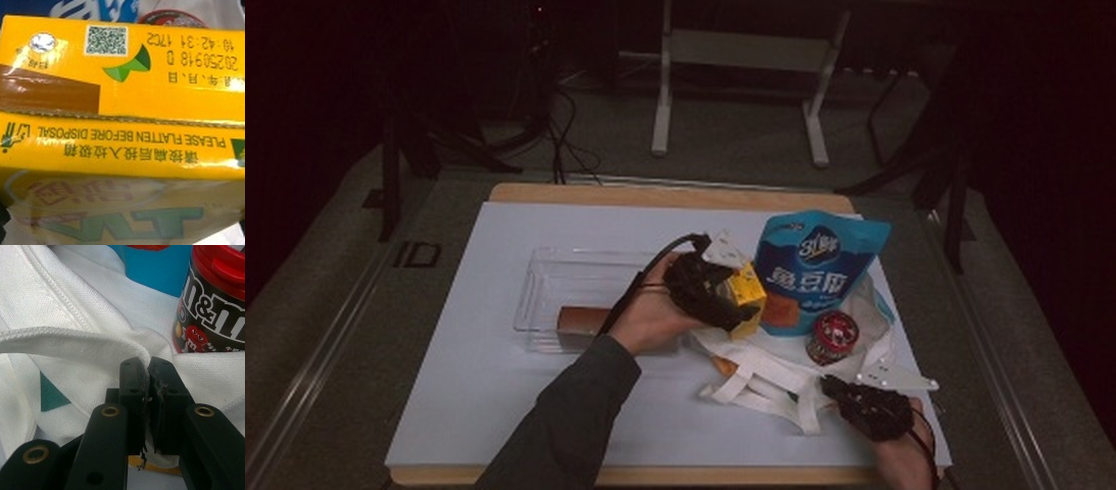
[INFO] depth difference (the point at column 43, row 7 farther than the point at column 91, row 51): 7.0 cm
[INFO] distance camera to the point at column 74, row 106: 5.5 cm
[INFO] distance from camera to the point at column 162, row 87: 5.9 cm
